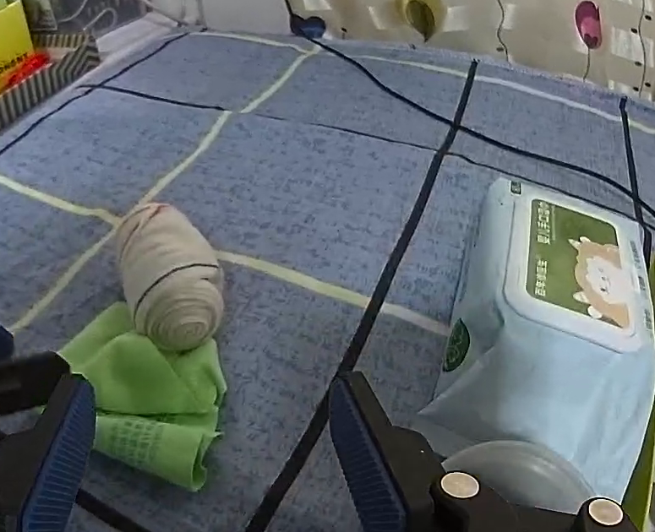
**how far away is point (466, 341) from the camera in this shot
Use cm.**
approx. 21.3 centimeters

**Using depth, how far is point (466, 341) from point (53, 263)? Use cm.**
approx. 24.0 centimeters

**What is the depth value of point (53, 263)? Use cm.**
approx. 28.7 centimeters

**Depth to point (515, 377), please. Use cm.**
approx. 18.3 centimeters

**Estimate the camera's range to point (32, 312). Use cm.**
approx. 25.9 centimeters

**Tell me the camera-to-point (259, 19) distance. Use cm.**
approx. 64.1 centimeters

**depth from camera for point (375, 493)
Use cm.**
approx. 8.7 centimeters

